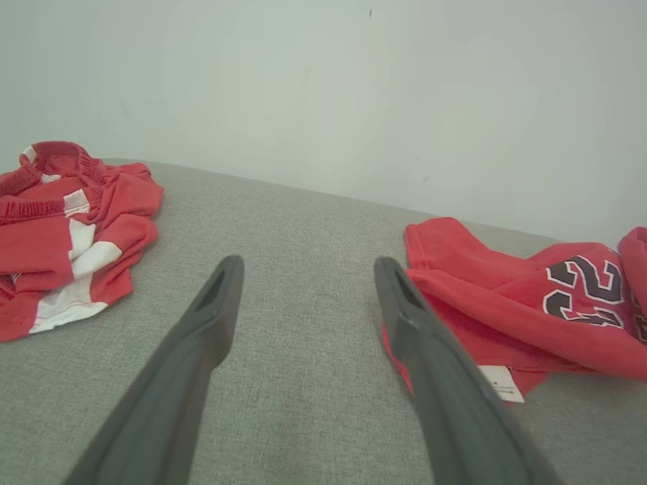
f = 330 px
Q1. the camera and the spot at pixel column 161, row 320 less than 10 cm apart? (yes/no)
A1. No

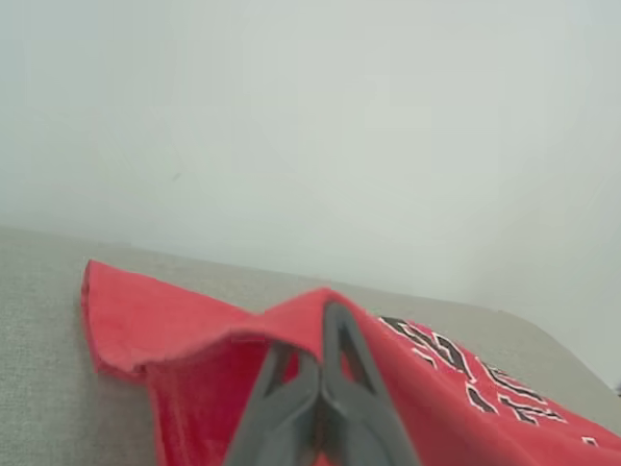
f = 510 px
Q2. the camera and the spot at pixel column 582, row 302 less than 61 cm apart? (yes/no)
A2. No

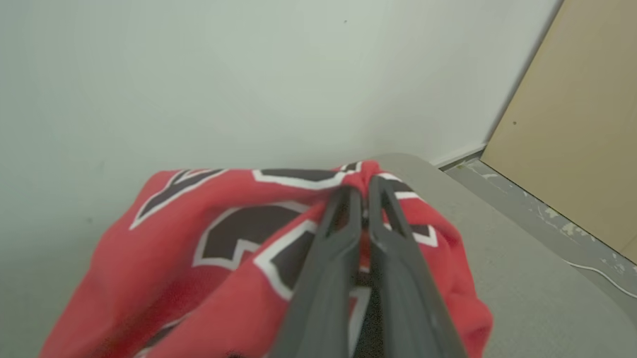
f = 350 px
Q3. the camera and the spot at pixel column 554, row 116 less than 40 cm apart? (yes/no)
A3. No

